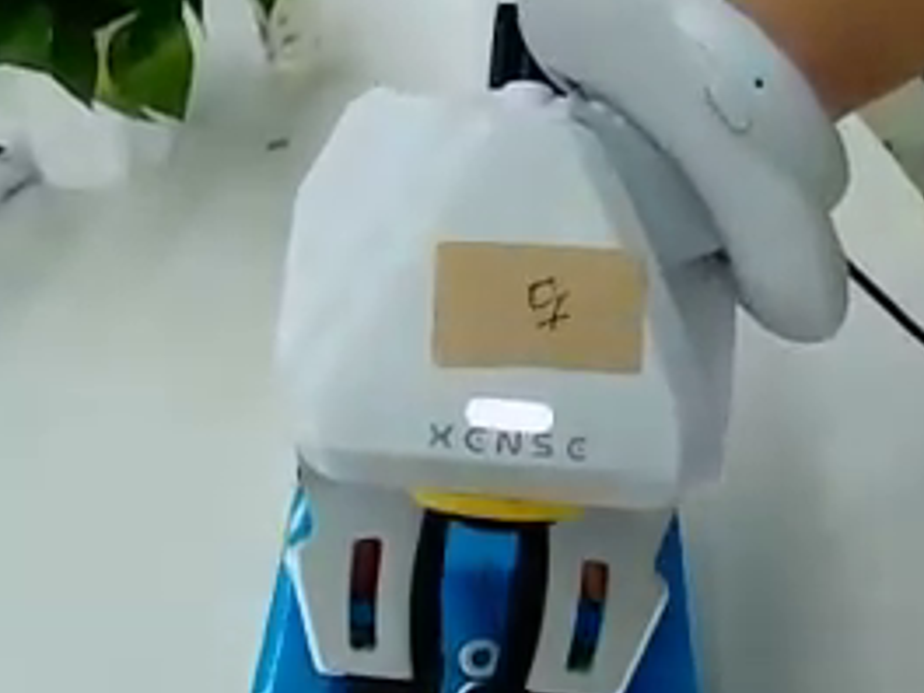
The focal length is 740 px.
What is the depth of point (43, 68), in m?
0.32
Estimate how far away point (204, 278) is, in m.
0.40
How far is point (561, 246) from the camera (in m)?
0.09
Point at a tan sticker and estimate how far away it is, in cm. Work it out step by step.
Pixel: (519, 306)
Opposite edges: (436, 303), (643, 312)
Apparent size = √((643 - 436)² + (312 - 303)²) = 207 px
Actual size ≈ 2.5 cm
Distance from the camera = focal length · actual size / apparent size = 740 · 2.5 / 207 = 8.9 cm
